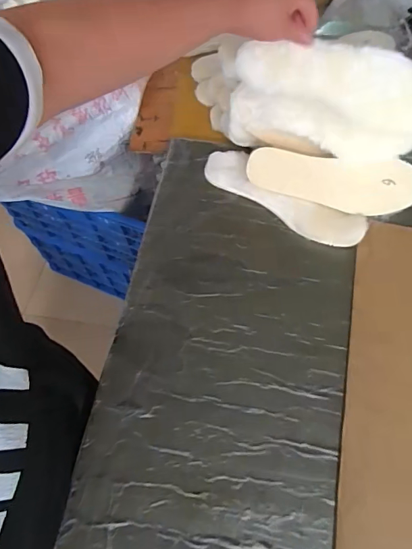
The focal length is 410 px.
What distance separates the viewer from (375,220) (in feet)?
2.076

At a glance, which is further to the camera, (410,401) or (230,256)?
(230,256)

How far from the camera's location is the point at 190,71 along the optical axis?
2.662ft

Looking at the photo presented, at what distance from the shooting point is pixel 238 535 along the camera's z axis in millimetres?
496

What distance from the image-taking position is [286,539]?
1.618 feet

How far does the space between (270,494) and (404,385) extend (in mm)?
213

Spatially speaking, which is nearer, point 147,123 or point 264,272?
point 264,272

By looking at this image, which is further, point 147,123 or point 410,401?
point 147,123

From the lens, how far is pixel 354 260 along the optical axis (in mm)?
613

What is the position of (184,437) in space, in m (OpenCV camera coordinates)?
(-0.025, 0.189, 0.531)

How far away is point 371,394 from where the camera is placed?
54.4 centimetres

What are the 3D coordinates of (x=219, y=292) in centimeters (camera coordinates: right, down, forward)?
(2.1, 2.1, 60.2)

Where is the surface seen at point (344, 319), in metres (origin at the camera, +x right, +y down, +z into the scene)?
(0.194, 0.059, 0.584)

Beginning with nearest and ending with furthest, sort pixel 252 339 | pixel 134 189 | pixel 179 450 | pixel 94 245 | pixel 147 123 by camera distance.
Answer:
pixel 179 450 → pixel 252 339 → pixel 147 123 → pixel 134 189 → pixel 94 245

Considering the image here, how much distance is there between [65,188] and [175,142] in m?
0.268

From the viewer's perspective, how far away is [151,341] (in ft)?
1.891

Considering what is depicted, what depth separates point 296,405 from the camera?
54.4 cm

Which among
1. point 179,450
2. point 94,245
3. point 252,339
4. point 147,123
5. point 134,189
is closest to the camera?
point 179,450

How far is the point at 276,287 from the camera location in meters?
0.605

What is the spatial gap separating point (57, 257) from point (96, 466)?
3.085 feet

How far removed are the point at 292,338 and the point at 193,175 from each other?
30.9 cm

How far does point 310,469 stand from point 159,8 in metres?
0.528

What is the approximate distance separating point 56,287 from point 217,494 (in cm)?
108.5
